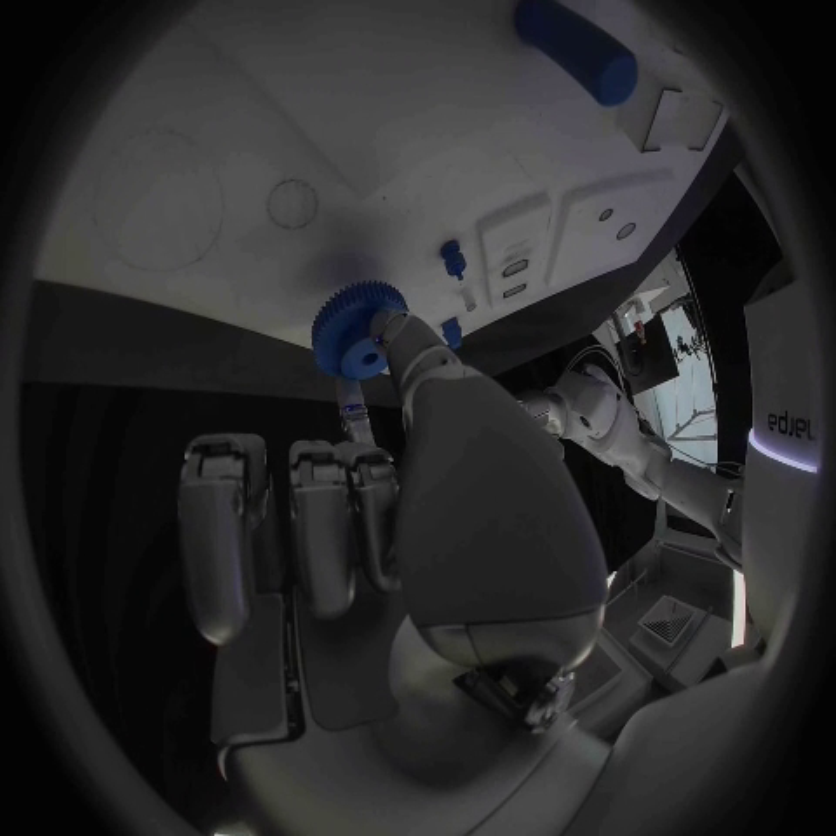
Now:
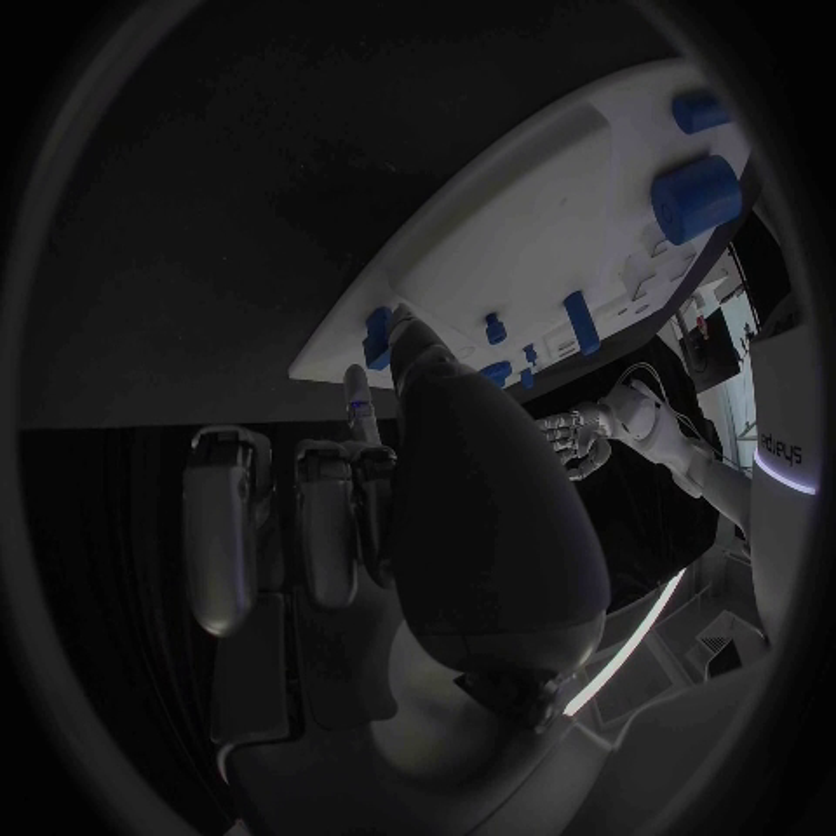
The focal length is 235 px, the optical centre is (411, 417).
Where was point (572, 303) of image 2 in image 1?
[540, 18]
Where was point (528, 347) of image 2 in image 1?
[447, 246]
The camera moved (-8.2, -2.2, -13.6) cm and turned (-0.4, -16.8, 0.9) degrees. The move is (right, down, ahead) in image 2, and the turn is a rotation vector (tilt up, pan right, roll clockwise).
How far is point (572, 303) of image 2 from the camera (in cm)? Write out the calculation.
In image 1: (540, 18)
Lens distortion: too large to triangulate
Depth by eye ≈ 14.4 cm
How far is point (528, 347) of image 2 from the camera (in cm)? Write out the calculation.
In image 1: (447, 246)
Lens distortion: too large to triangulate
Depth by eye ≈ 25.9 cm
